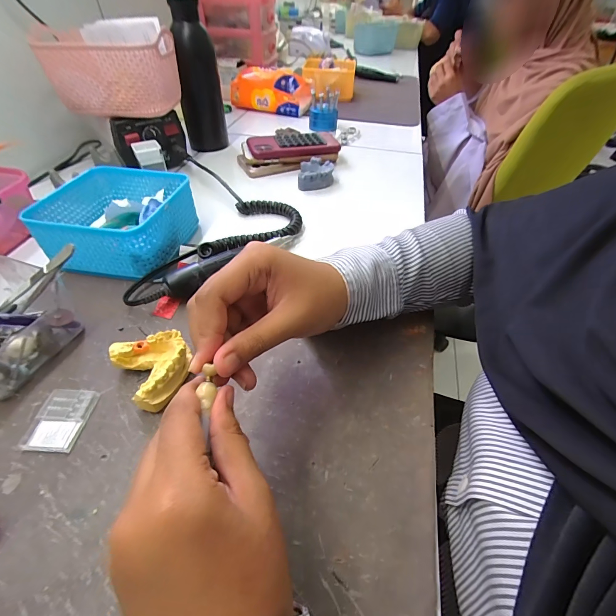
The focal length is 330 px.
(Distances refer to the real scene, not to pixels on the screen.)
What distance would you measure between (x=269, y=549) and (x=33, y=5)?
69.0 centimetres

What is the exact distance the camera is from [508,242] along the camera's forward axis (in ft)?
0.922

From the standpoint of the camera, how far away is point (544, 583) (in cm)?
13.0

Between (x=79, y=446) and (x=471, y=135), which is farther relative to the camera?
(x=471, y=135)

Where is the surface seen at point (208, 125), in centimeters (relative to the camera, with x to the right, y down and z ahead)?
(-17.4, -31.7, 56.5)

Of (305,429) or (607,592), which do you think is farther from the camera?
(305,429)

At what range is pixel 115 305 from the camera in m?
0.325

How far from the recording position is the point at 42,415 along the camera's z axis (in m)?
0.238

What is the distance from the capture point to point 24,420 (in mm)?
242

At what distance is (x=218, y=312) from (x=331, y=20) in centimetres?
185.3

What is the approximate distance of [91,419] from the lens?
0.795 feet

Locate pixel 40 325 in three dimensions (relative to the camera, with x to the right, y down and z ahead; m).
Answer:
(-0.222, 0.014, 0.269)

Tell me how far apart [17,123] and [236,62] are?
1.563 ft

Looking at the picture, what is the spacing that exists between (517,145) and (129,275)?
2.620 ft

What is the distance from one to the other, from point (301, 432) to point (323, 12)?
1.901m

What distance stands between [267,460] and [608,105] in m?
0.944

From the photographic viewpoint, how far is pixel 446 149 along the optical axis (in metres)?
0.871

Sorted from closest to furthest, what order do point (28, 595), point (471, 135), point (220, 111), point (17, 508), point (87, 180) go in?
point (28, 595) → point (17, 508) → point (87, 180) → point (220, 111) → point (471, 135)

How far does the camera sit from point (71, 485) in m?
0.213

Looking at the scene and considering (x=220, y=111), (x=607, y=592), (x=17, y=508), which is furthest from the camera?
(x=220, y=111)

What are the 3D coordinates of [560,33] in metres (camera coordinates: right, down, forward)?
(0.514, -0.557, 0.661)

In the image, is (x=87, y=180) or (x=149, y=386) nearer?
(x=149, y=386)

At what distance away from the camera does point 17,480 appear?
0.702 ft
